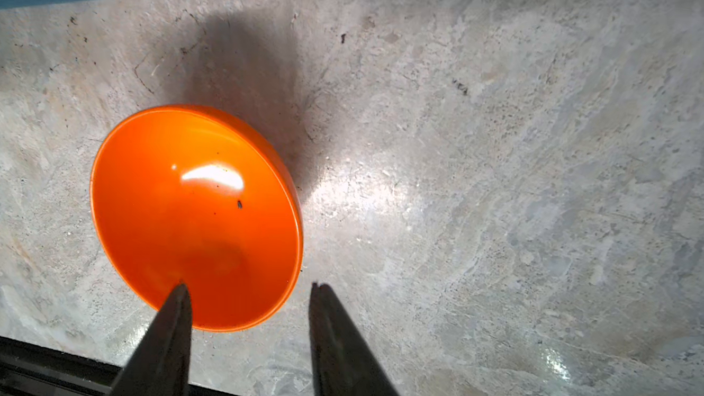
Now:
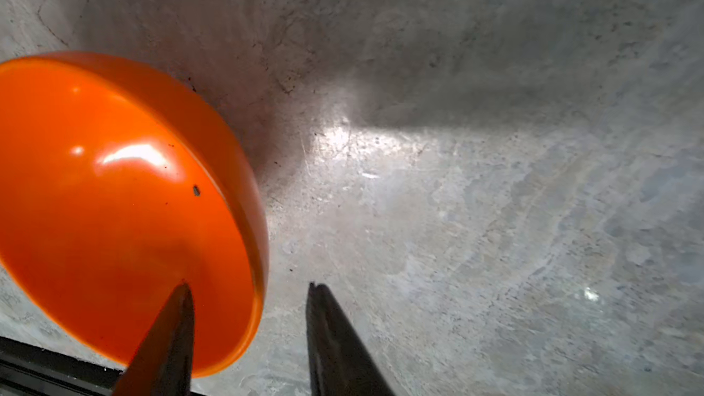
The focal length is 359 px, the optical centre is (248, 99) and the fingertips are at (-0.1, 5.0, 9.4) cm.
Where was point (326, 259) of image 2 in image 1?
[328, 261]
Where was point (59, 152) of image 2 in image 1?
[162, 167]
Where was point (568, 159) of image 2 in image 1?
[484, 193]
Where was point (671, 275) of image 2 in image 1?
[546, 272]
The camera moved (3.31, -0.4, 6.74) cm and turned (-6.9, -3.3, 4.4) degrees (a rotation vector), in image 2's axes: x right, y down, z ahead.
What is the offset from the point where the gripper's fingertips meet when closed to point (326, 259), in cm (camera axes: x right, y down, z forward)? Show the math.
Match in image 1: (328, 261)
Lens distortion: small
Without the rotation = (328, 261) rotated by (6.9, 3.3, -4.4) degrees = (356, 206)
Disparity in y = 206 - 259 = -53 px
Pixels from centre = 206 - 99 = 107 px
Depth = (focal length · move down - pixels from centre · move ahead) / disparity = (359 · (-0.4) - 107 · 6.74) / (-53) = (-143.6 - 721.18) / (-53) = -864.78 / (-53) = 16.3 cm
Right of the camera ≈ 3.5 cm
Down from the camera ≈ 6.8 cm
From the fingertips = (right, down, depth) - fingertips = (3.5, 6.8, 16.3) - (-0.1, 5.0, 9.4) = (3.6, 1.8, 6.9) cm
Between the fingers? no
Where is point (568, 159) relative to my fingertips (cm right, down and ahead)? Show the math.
Match in image 1: (484, 193)
Lens distortion: small
Without the rotation = (484, 193) rotated by (6.9, 3.3, -4.4) degrees = (514, 132)
Disparity in x = 514 - 568 = -54 px
Pixels from centre = 514 - 248 = 266 px
Depth = (focal length · move right - pixels from centre · move ahead) / disparity = (359 · 3.31 - 266 · 6.74) / (-54) = (1188.29 - 1792.84) / (-54) = -604.55 / (-54) = 11.2 cm
Right of the camera ≈ 10.0 cm
Down from the camera ≈ 1.7 cm
From the fingertips = (right, down, depth) - fingertips = (10.0, 1.7, 11.2) - (-0.1, 5.0, 9.4) = (10.1, -3.3, 1.8) cm
Between the fingers? no
